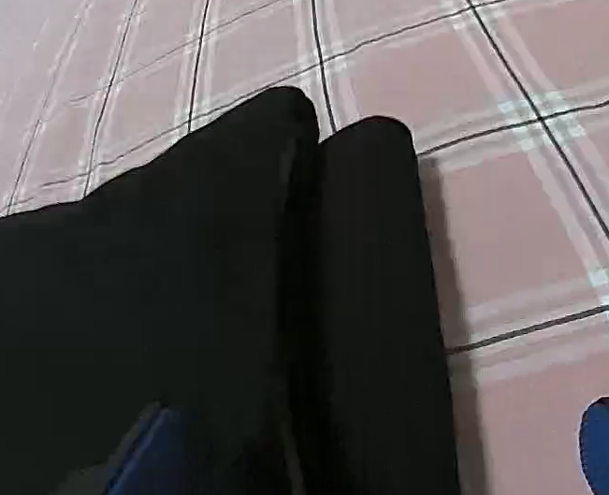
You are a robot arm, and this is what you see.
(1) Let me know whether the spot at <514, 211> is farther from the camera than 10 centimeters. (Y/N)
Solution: Y
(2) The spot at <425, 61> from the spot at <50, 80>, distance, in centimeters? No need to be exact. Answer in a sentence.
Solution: The direct distance between the spot at <425, 61> and the spot at <50, 80> works out to 42 centimeters.
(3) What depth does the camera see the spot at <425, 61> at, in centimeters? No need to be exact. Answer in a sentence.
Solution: Looking through the camera, the spot at <425, 61> is about 29 centimeters away.
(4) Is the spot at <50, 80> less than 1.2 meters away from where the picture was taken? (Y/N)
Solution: Y
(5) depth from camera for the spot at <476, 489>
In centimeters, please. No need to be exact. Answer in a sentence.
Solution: The camera sees the spot at <476, 489> at a depth of 17 centimeters.
